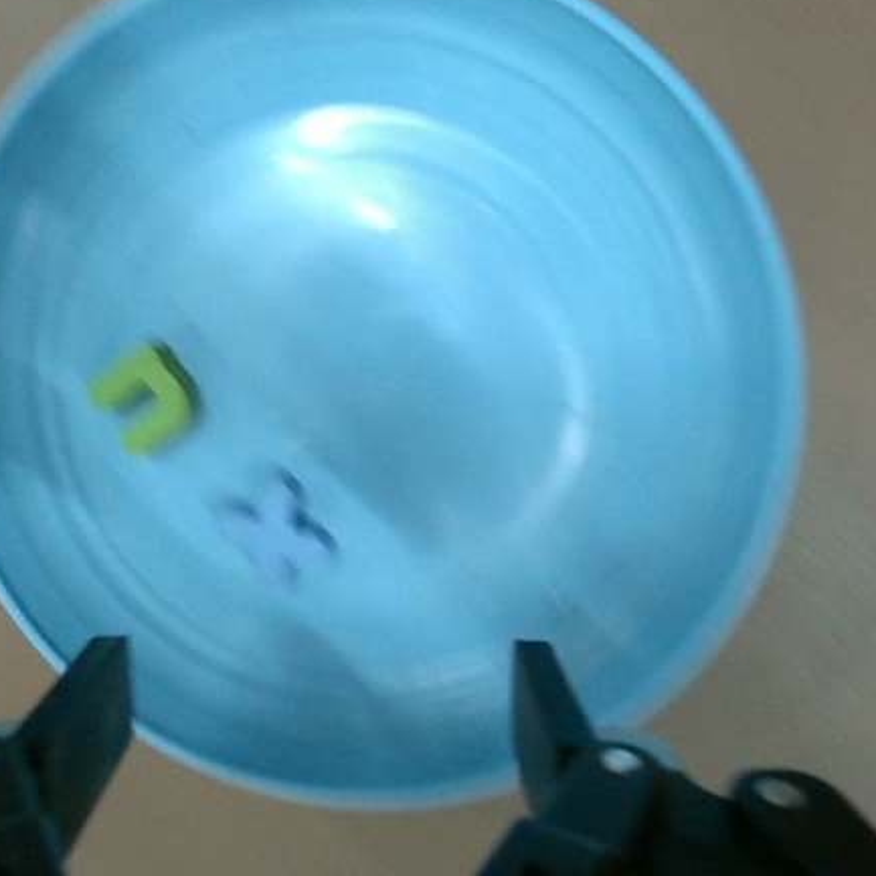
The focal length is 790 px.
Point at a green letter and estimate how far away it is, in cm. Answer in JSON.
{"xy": [174, 399], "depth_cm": 19.8}
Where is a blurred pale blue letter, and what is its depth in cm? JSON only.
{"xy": [278, 527], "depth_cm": 20.4}
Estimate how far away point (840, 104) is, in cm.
17.4
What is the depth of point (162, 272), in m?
0.195
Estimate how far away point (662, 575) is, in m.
0.183
